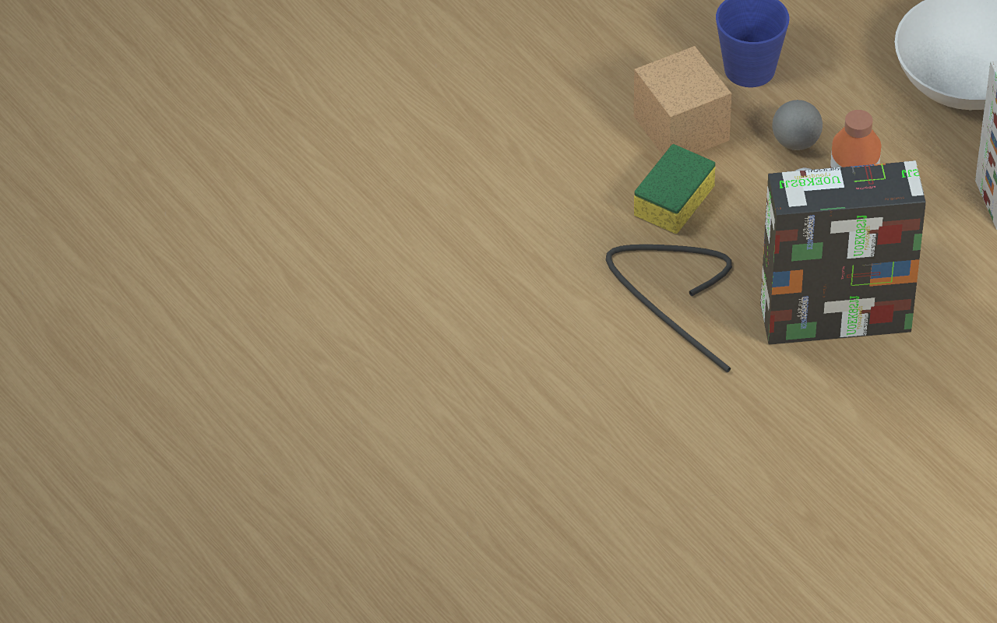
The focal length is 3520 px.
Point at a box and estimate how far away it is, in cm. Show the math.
Pixel: (841, 251)
Opposite edges: (763, 259), (921, 245)
Span in pixels = √((921 - 763)² + (259 - 245)²) = 159 px
Actual span ≈ 16.6 cm
Depth = focal length × actual span / span in pixels = 3520 × 16.6 / 159 = 367.5 cm
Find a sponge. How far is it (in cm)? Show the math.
Pixel: (674, 188)
Opposite edges: (648, 221), (700, 155)
Span in pixels = √((700 - 648)² + (221 - 155)²) = 84 px
Actual span ≈ 9.5 cm
Depth = focal length × actual span / span in pixels = 3520 × 9.5 / 84 = 398.1 cm
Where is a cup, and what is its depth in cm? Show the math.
Pixel: (751, 39)
Opposite edges: (720, 43), (782, 43)
Span in pixels = 782 - 720 = 62 px
Actual span ≈ 7.1 cm
Depth = focal length × actual span / span in pixels = 3520 × 7.1 / 62 = 403.1 cm
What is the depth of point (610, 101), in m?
4.038
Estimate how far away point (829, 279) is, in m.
3.726
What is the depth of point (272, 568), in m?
3.617
